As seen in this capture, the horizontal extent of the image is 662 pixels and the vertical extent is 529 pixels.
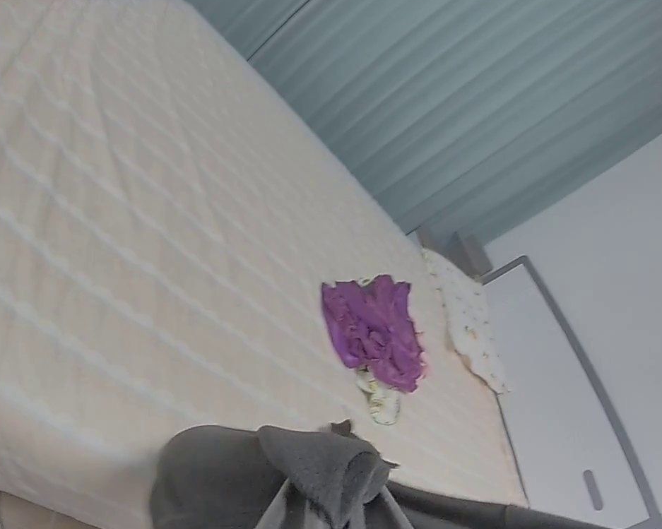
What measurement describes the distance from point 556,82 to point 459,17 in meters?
0.620

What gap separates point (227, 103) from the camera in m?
0.959

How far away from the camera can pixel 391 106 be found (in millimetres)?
1753

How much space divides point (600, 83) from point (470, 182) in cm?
92.0

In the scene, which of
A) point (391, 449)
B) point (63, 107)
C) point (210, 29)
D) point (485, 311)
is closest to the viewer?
point (63, 107)

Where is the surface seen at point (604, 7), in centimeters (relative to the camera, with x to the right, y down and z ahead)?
(135.8, -130.5, 134.6)

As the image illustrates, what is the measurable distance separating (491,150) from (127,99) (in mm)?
1815

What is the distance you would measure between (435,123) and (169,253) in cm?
166.5

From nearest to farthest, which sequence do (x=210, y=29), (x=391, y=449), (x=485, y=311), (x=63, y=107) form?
1. (x=63, y=107)
2. (x=391, y=449)
3. (x=210, y=29)
4. (x=485, y=311)

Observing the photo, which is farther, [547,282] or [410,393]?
[547,282]

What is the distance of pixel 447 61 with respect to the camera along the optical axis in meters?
1.601

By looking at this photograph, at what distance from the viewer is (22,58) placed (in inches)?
16.58

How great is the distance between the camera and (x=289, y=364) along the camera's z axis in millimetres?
587

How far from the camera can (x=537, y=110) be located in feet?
5.639

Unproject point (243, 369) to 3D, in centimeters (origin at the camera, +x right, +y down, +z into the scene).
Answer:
(-12.4, 14.8, 49.8)

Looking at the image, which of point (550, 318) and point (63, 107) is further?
point (550, 318)

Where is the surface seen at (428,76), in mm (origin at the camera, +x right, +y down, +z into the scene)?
(472, -919, 1654)

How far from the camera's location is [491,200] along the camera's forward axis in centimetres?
206.5

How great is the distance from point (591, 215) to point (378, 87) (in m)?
1.337

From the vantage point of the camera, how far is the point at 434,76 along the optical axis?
5.425ft

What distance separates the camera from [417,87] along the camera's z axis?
1.691 metres

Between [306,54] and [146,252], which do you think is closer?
[146,252]

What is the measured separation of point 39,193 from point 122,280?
0.150 m
